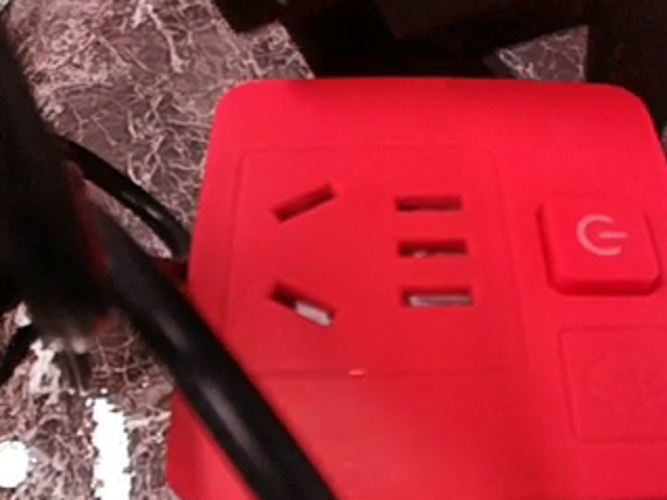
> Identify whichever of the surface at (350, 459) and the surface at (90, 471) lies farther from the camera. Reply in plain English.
The surface at (90, 471), I'd say.
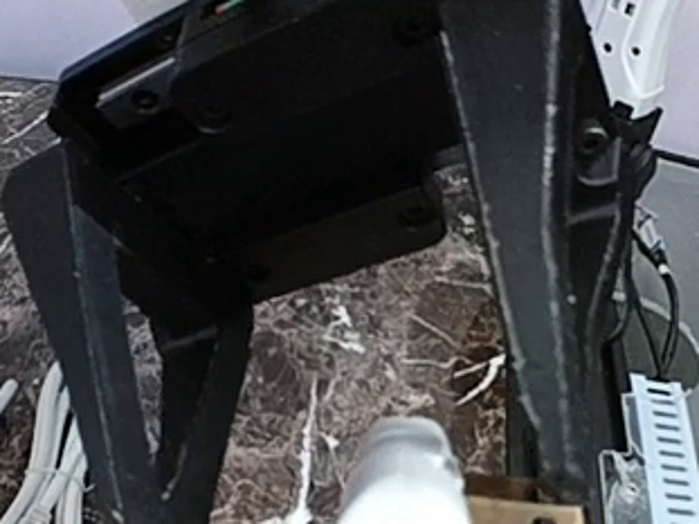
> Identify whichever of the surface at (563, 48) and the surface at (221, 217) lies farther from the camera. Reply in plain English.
The surface at (221, 217), I'd say.
